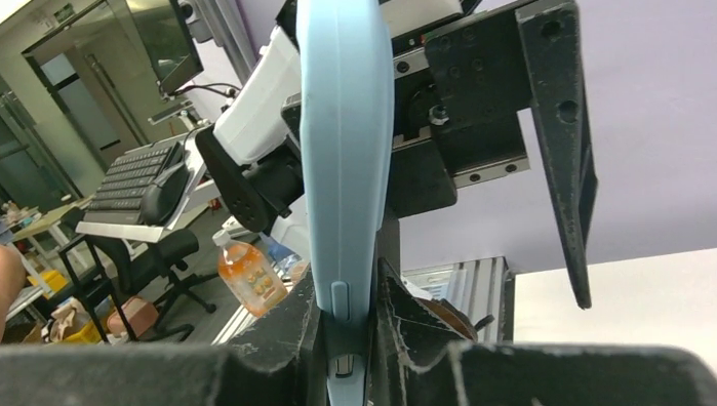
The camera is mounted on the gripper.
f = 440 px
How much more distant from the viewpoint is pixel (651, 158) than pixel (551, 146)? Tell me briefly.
Close to 439 millimeters.

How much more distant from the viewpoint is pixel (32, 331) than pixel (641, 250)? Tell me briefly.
Close to 2205 millimeters.

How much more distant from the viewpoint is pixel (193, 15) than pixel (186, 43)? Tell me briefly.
Close to 107 millimeters.

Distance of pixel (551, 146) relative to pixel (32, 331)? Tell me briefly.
Around 3637 millimeters.

